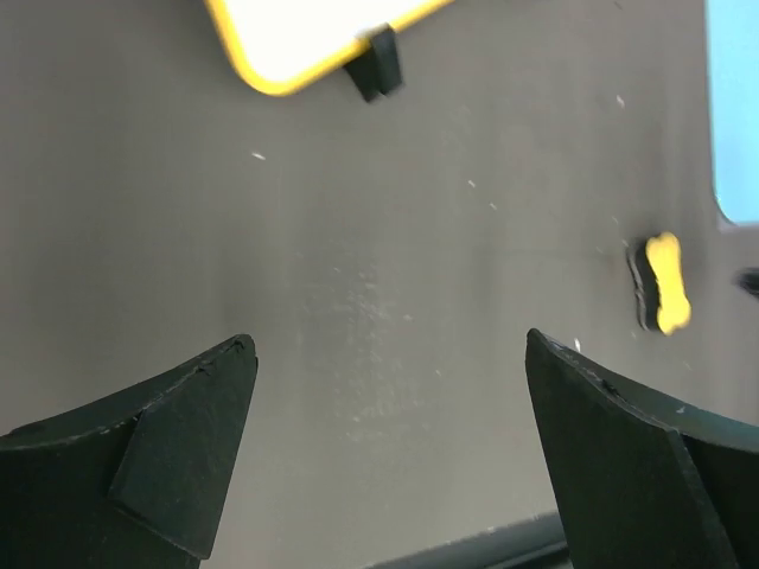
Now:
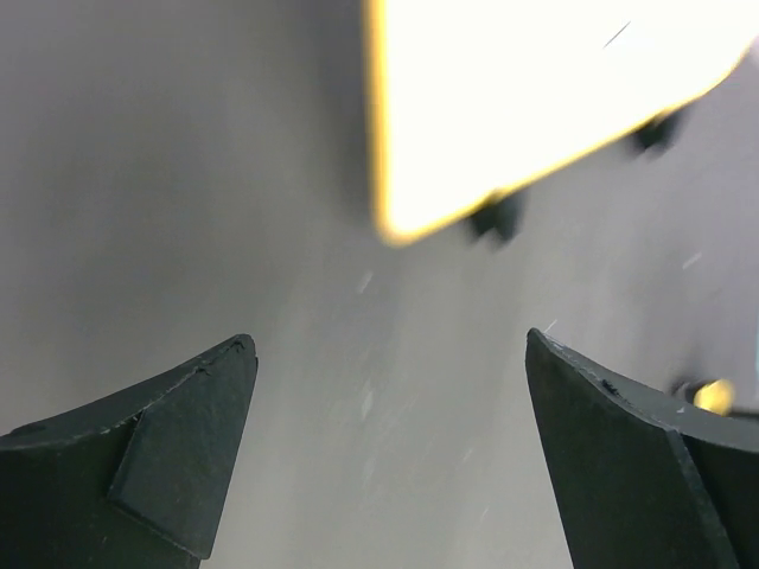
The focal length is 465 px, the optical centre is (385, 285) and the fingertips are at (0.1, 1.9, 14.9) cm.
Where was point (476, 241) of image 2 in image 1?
[363, 95]
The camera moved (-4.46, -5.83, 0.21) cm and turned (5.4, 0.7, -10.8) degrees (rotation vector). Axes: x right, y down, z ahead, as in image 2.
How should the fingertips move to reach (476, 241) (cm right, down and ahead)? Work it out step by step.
Same point in image 1: (363, 95)
Lens distortion: small
Without the rotation = (363, 95) rotated by (-5.4, -0.7, 10.8) degrees = (389, 143)
Shift in y = 143 − 241 = -98 px
Pixels from centre = 143 − 285 = -142 px
Depth = (focal length × move down − pixels from centre × move ahead) ÷ shift = (465 × (-5.83) − (-142) × 0.21) ÷ (-98) = (-2710.95 − (-29.82)) ÷ (-98) = -2681.13 ÷ (-98) = 27.4 cm
Right of the camera = (x − centre x) × depth ÷ focal length = (476 − 385) × 27.4 ÷ 465 = 5.4 cm
Down from the camera = (y − centre y) × depth ÷ focal length = (241 − 285) × 27.4 ÷ 465 = -2.6 cm
Offset = (right, down, depth) − fingertips = (5.4, -2.6, 27.4) − (0.1, 1.9, 14.9) = (5.3, -4.5, 12.5) cm
Between the fingers? no
